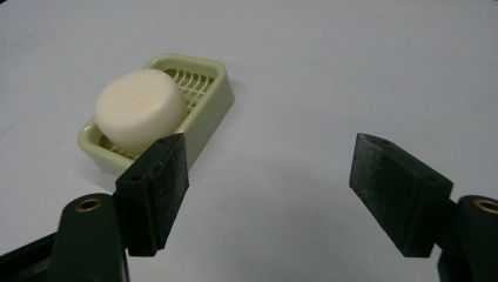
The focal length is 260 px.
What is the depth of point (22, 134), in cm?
25.6
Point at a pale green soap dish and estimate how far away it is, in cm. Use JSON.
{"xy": [197, 73], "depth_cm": 24.1}
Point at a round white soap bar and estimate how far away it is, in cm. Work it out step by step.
Pixel: (140, 105)
Edges: (103, 132), (176, 85)
Span in the image = √((176 - 103)² + (132 - 85)²) = 87 px
True span ≈ 6.1 cm
Depth = focal length × true span / span in the image = 260 × 6.1 / 87 = 18.2 cm
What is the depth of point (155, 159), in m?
0.080
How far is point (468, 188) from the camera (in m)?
0.169
